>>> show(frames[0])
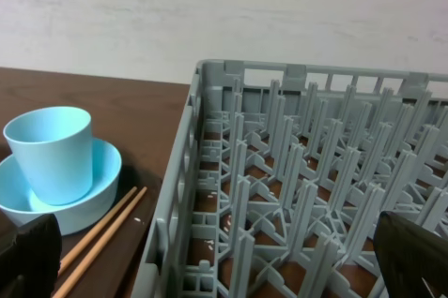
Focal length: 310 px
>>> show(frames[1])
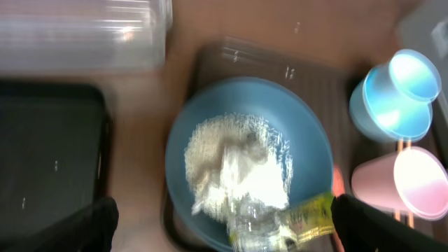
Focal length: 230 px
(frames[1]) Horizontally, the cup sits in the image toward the right.
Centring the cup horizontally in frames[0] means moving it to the right.
